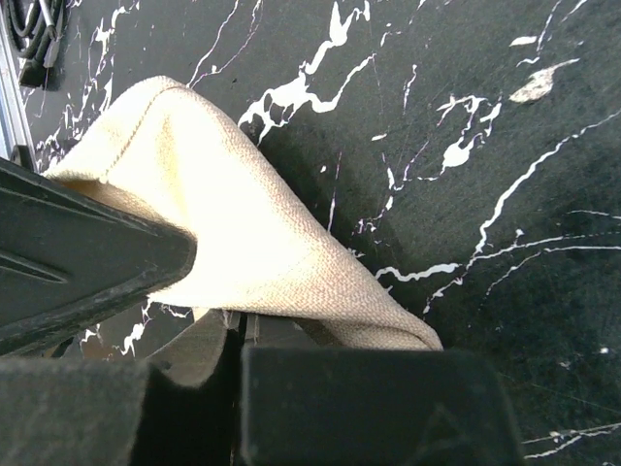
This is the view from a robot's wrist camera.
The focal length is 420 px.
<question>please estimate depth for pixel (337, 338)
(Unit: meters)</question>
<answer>0.125</answer>
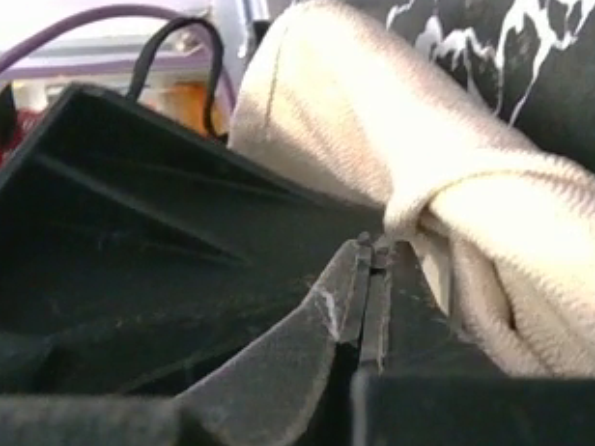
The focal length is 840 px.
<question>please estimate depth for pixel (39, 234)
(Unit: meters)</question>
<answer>0.158</answer>
